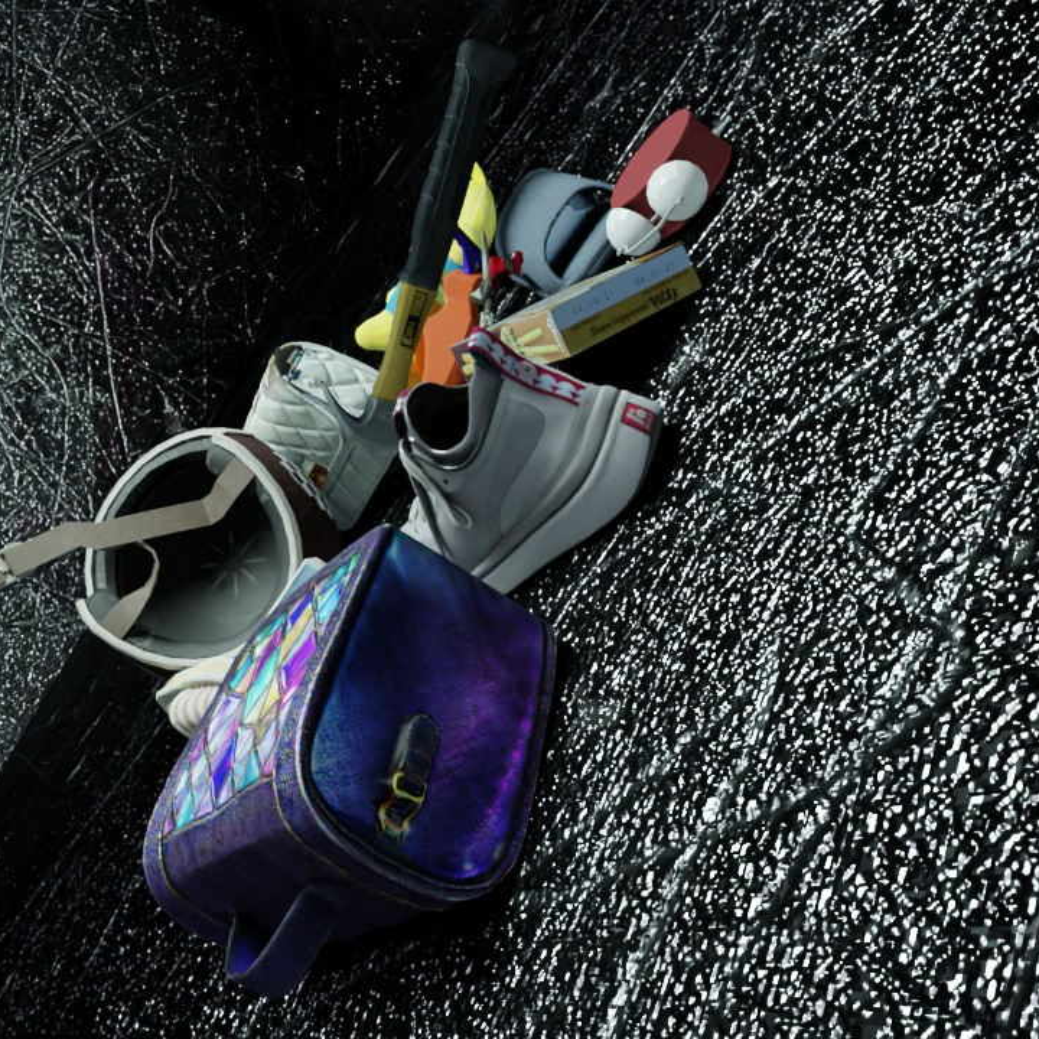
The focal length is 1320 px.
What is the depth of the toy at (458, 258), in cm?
142.5
